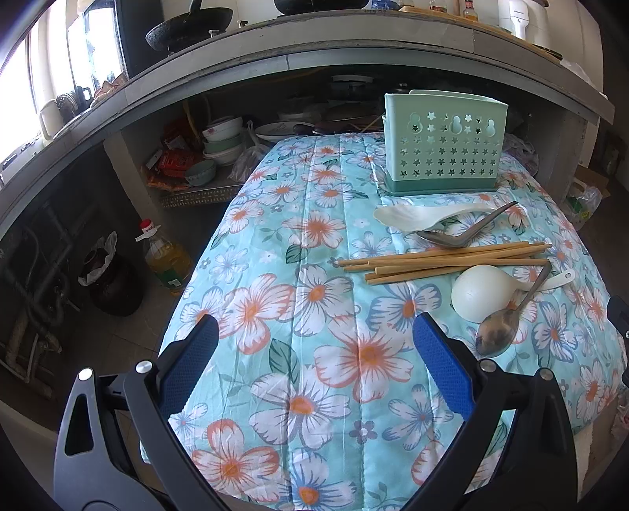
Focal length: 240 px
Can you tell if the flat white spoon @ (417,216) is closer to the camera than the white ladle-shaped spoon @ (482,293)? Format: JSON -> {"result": false}
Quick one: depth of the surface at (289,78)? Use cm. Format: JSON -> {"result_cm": 76.4}
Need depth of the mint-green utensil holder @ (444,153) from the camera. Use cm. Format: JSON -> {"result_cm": 27.3}
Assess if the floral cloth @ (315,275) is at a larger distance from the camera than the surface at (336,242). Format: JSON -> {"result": false}
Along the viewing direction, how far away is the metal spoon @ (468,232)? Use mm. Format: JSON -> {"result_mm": 239}
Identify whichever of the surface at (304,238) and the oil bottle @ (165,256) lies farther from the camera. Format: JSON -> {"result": "oil bottle @ (165,256)"}
